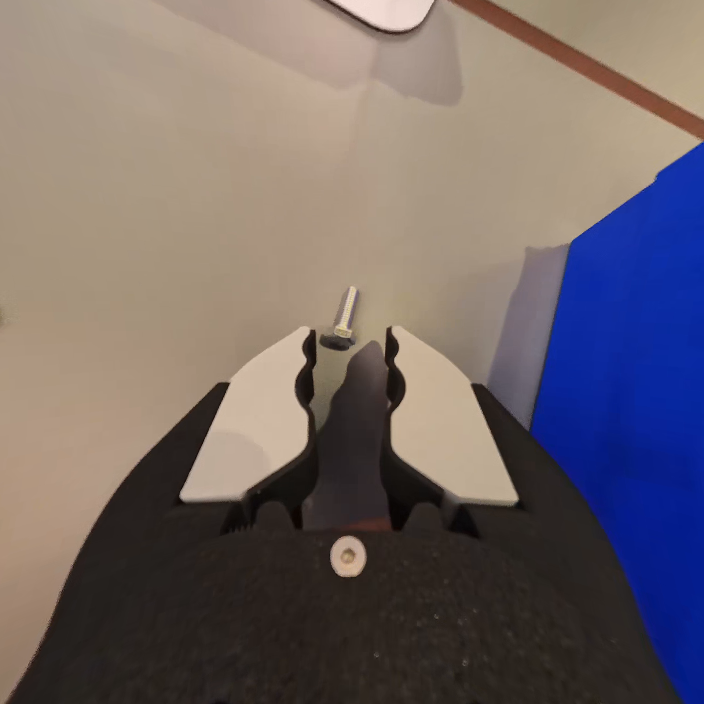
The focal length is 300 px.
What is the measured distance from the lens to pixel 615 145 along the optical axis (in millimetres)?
210

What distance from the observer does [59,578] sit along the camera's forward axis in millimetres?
118

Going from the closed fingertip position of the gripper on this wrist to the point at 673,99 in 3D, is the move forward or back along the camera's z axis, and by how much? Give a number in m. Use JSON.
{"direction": "forward", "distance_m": 0.084}

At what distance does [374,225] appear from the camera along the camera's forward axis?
16.8 centimetres

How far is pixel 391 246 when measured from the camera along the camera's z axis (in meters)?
0.168

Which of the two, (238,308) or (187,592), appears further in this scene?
(238,308)

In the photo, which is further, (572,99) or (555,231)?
(572,99)

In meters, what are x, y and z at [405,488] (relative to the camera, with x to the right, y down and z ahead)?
(0.013, 0.033, 0.071)

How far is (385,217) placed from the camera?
0.558 ft

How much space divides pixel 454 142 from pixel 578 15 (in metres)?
0.168

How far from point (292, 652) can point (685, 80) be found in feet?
1.379

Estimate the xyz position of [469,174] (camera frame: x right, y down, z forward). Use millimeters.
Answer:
(73, -111, 185)

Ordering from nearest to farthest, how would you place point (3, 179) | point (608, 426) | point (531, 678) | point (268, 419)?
point (531, 678) → point (268, 419) → point (608, 426) → point (3, 179)

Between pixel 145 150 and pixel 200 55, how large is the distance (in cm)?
6.8

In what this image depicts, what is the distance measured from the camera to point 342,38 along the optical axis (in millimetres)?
184

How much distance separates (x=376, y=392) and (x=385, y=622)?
0.370 ft

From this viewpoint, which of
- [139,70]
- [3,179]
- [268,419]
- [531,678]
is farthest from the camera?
[139,70]

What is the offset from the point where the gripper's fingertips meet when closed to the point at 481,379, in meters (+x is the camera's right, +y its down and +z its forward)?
(0.073, 0.025, 0.021)

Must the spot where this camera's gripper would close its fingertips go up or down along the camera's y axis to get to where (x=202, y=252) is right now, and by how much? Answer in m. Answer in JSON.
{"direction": "up", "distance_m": 0.041}

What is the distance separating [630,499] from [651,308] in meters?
0.073

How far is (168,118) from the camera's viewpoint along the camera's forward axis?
6.17 inches

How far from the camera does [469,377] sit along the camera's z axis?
0.163 meters

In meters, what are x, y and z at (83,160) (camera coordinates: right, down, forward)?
(-0.132, -0.094, 0.146)

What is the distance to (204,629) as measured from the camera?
1.63 inches

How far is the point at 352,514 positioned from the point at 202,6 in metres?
0.292

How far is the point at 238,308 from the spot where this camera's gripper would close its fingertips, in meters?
0.058

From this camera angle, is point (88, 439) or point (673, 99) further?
point (673, 99)
